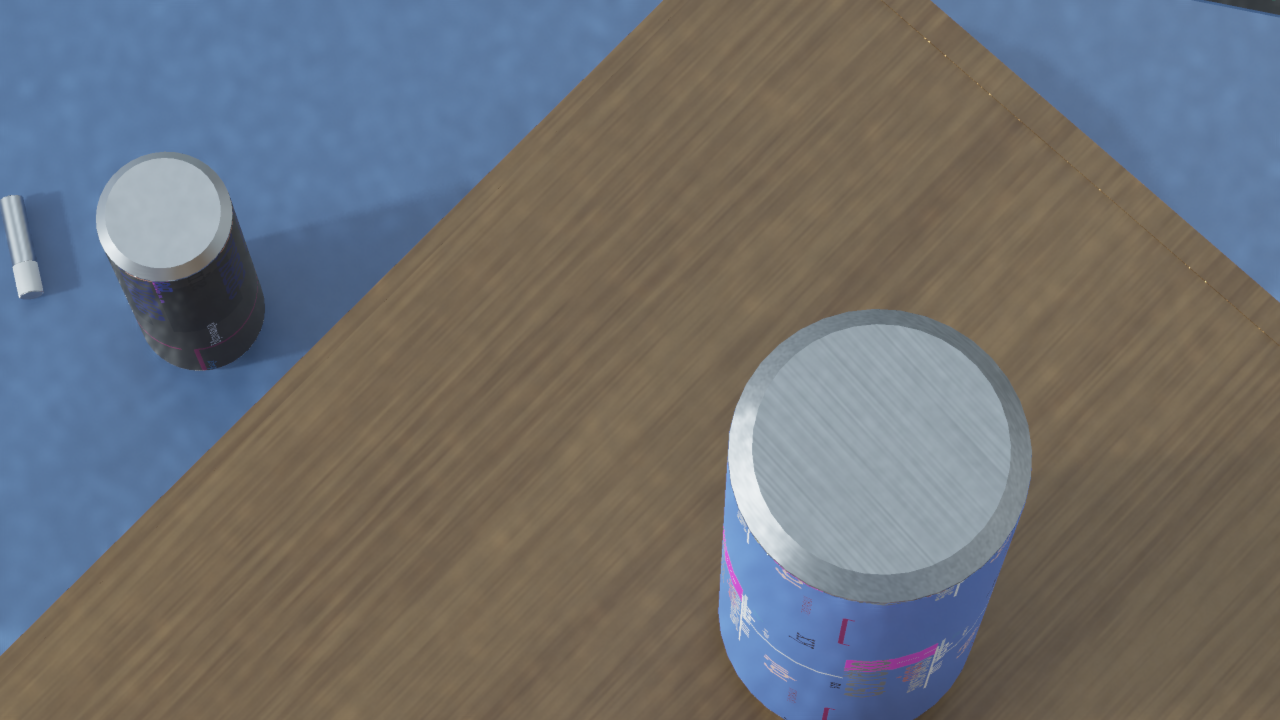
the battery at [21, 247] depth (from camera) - 1.60 metres
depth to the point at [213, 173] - 1.48 metres
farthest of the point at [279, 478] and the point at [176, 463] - the point at [176, 463]
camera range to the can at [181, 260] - 1.47 metres
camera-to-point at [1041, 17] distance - 1.64 metres
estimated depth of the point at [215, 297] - 1.51 metres
